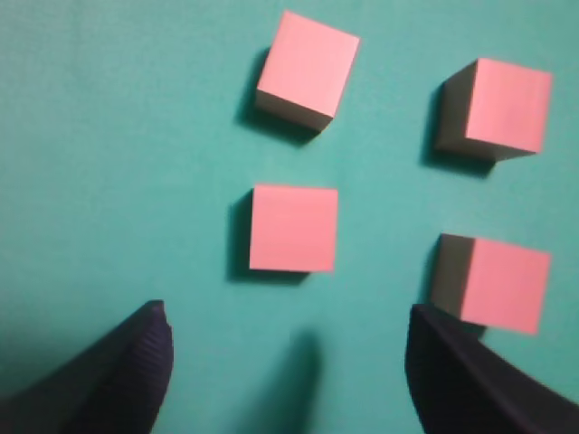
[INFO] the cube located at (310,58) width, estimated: 3.0 cm
